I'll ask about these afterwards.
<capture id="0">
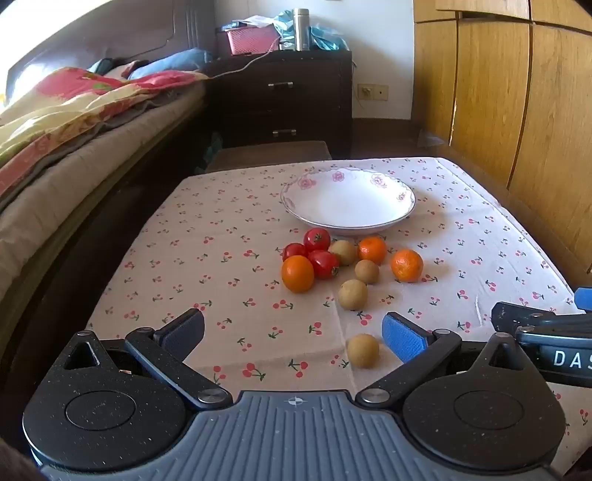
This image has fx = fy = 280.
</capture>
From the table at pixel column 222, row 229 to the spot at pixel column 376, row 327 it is 24.1 cm.
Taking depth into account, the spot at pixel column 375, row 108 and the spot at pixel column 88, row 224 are 148.1 cm apart.
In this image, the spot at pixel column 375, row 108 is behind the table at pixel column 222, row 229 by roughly 97.8 cm.
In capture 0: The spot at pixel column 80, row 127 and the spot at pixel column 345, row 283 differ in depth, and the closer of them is the spot at pixel column 345, row 283.
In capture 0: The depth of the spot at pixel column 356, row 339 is 20.8 cm.
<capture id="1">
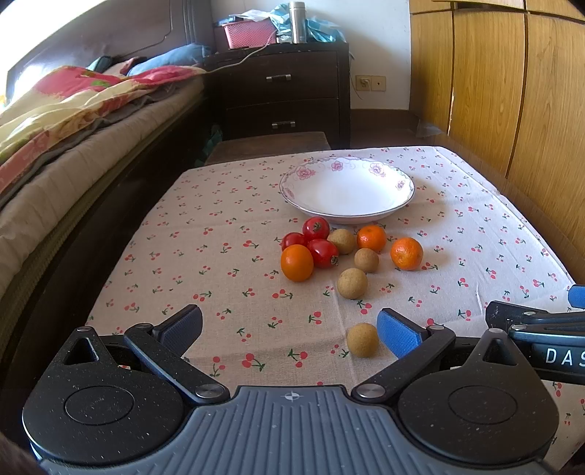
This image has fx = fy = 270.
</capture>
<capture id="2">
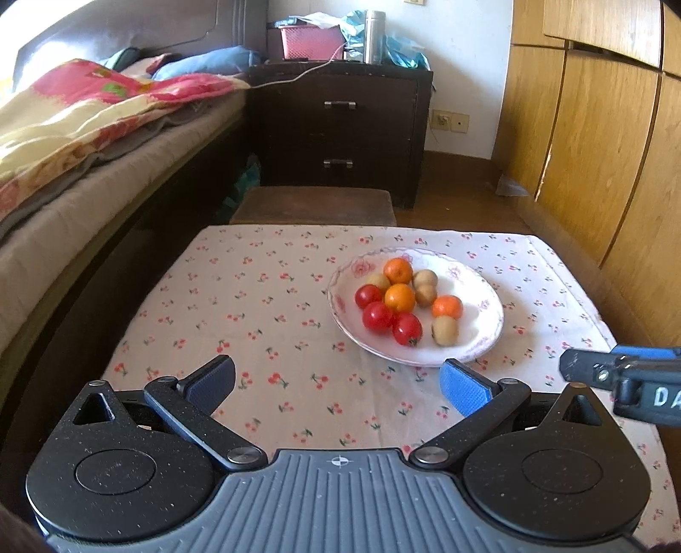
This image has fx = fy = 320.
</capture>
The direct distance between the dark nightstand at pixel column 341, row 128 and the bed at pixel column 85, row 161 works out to 78.3 cm.
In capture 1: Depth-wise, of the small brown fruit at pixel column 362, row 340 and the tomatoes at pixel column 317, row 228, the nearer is the small brown fruit.
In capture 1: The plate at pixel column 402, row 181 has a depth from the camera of 36.5 cm.
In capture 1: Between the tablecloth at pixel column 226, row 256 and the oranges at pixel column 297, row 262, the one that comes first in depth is the oranges.
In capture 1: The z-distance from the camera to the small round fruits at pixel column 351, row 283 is 24.0 cm.
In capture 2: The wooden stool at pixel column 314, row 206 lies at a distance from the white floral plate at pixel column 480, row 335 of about 36.5 cm.
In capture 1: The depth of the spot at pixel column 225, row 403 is 5.6 cm.
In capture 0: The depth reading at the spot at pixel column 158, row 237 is 36.1 cm.
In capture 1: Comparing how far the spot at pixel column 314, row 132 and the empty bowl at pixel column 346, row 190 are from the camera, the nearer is the empty bowl at pixel column 346, row 190.
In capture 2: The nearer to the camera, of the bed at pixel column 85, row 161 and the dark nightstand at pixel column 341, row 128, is the bed.
